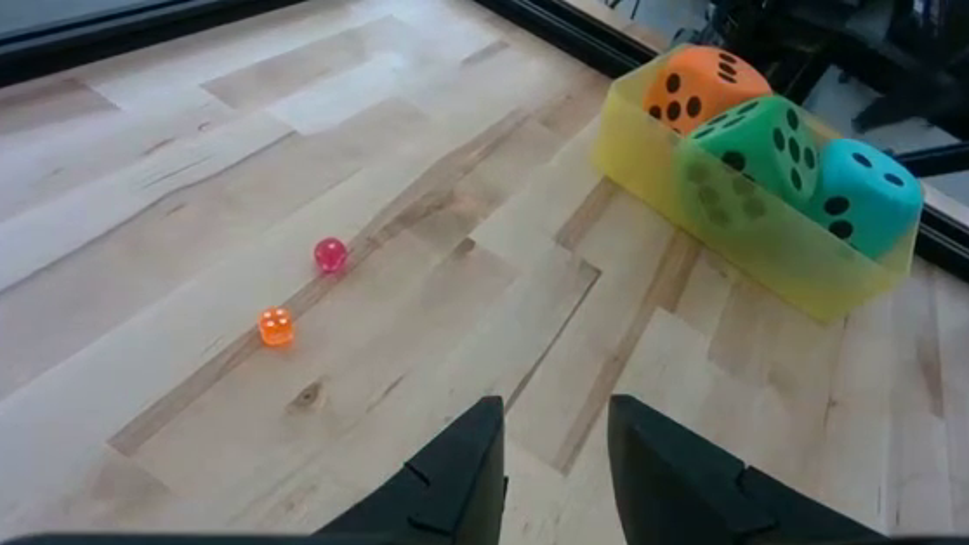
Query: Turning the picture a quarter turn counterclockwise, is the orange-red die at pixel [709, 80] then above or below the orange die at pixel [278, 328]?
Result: above
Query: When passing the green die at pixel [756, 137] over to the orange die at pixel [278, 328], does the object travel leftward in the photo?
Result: yes
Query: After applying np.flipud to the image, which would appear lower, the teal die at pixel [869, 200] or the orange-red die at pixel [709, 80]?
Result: the orange-red die
